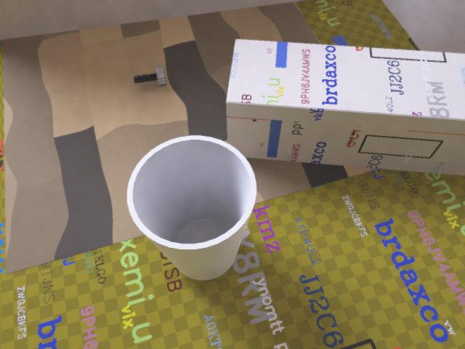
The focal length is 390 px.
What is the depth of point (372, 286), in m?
0.284
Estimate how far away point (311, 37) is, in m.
0.418
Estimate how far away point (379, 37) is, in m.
0.417
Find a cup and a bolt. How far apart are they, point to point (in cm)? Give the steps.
Cup: pixel (193, 203), depth ≈ 28.9 cm
Bolt: pixel (152, 77), depth ≈ 37.6 cm
Gap in the image plane ≈ 12.3 cm
Depth gap = 37.6 - 28.9 = 8.7 cm
Straight-line distance = sqrt(gap in the image plane^2 + depth gap^2) = sqrt(12.3^2 + 8.7^2) = 15.1 cm
